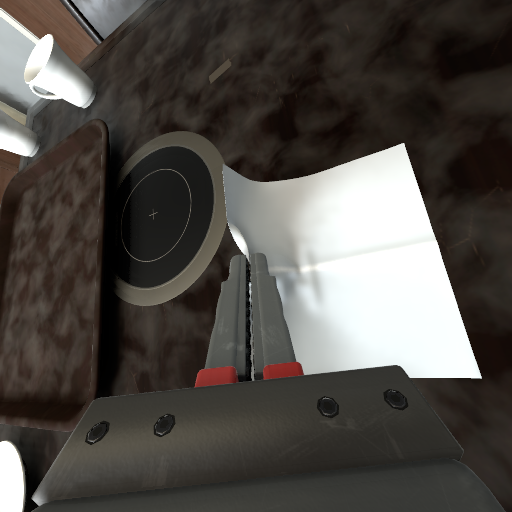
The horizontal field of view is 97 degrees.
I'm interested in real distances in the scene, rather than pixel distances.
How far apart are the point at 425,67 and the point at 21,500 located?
669 mm

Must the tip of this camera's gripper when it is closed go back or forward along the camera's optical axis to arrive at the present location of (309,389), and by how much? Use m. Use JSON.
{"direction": "back", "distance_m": 0.113}

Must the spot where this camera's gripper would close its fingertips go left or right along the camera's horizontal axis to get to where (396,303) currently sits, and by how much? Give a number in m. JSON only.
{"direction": "right", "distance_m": 0.111}

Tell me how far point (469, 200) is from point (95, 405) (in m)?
0.234

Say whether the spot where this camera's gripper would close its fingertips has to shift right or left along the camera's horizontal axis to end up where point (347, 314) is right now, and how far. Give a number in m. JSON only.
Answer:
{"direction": "right", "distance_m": 0.079}

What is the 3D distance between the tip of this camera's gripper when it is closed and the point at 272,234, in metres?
0.049

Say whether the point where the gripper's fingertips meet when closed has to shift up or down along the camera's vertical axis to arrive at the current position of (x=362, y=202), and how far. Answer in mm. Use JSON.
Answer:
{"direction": "up", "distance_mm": 52}

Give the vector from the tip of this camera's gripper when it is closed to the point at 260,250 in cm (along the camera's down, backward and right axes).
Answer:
(-1.1, -2.5, 0.9)

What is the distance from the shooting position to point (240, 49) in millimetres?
289

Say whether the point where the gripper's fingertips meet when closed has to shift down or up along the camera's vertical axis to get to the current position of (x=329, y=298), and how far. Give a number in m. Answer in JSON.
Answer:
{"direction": "down", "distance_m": 0.030}

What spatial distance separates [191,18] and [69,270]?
43.5 centimetres

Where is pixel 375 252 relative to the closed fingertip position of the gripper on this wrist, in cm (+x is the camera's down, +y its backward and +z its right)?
(-0.9, -1.3, 10.1)

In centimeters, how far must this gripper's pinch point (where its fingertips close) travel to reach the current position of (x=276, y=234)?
5.2

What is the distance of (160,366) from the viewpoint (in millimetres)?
254

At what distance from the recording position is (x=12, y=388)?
1.214ft

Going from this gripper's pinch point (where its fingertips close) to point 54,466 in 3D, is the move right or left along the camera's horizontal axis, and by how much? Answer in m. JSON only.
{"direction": "left", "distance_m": 0.036}

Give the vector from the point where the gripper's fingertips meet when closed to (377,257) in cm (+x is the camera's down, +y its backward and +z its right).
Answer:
(-0.5, -1.2, 10.1)

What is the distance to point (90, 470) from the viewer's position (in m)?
0.045

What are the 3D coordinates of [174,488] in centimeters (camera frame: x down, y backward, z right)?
(4.2, -4.1, -1.5)

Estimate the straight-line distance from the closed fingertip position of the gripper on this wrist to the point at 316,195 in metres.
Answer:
0.098
